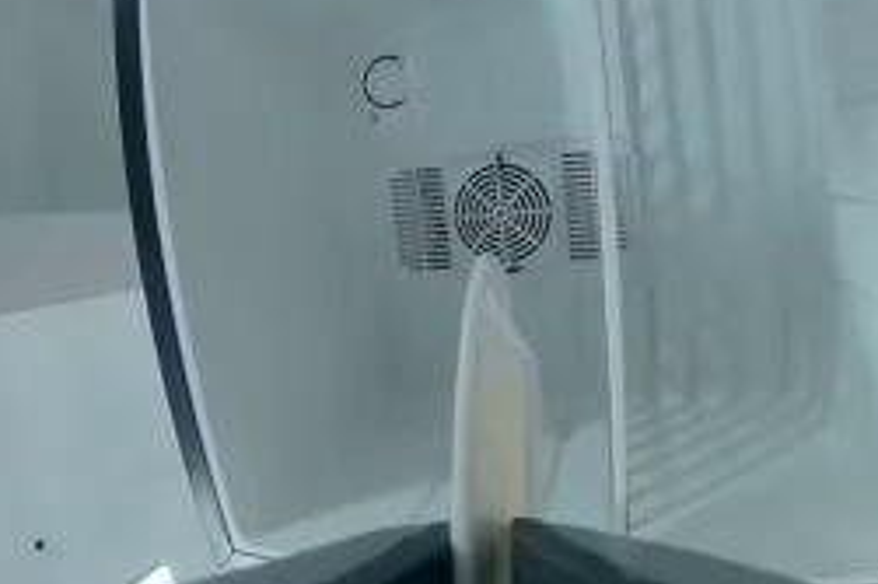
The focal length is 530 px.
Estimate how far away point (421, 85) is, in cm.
41.9
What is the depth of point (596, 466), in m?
0.36
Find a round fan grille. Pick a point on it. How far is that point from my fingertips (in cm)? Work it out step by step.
Where the fingertips would meet: pixel (455, 524), depth ≈ 10.7 cm
Round fan grille: pixel (494, 215), depth ≈ 42.1 cm
Ahead = object depth − fingertip depth = 42.1 − 10.7 = 31.4 cm
Right of the fingertips ≈ 1.3 cm
Down from the fingertips ≈ -10.2 cm
Straight-line distance = √(ahead² + right² + down²) = √(31.4² + 1.3² + (-10.2)²) = 33.0 cm
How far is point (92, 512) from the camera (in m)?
2.19
